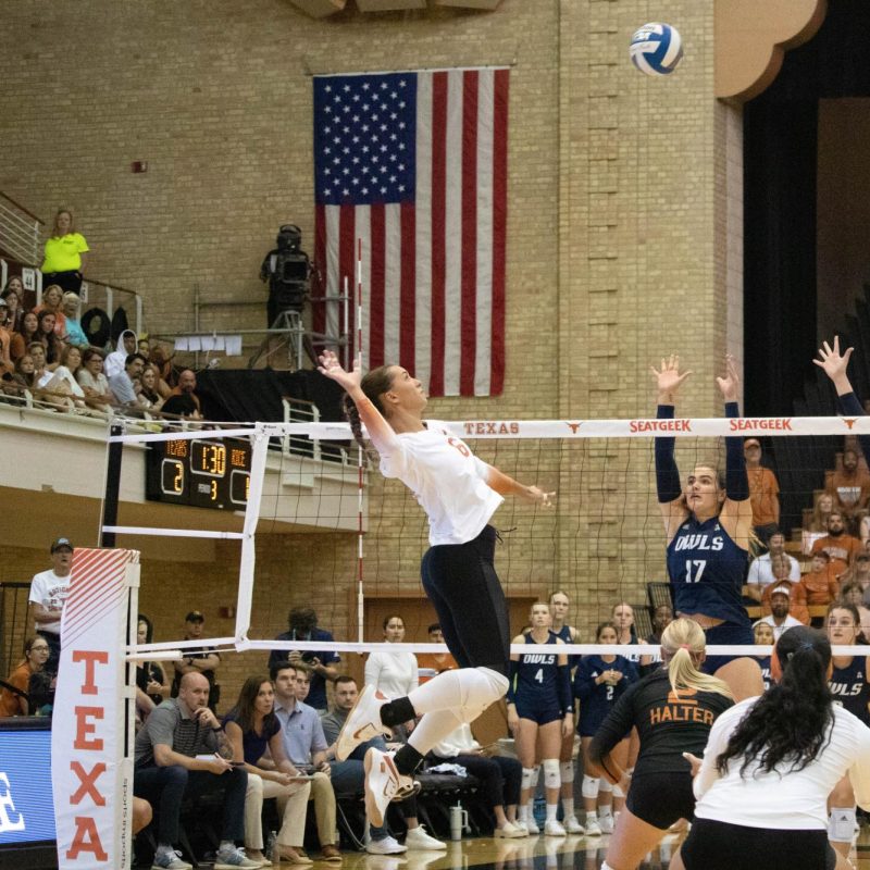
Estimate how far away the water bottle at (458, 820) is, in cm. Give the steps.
Endpoints: (458, 804), (456, 841)
Physical span ≈ 30.6 cm
Span in pixels = √((458 - 456)² + (841 - 804)²) = 37 px
Focal length ≈ 1850 px
Depth = focal length · physical span / span in pixels = 1850 · 30.6 / 37 = 1530.0 cm
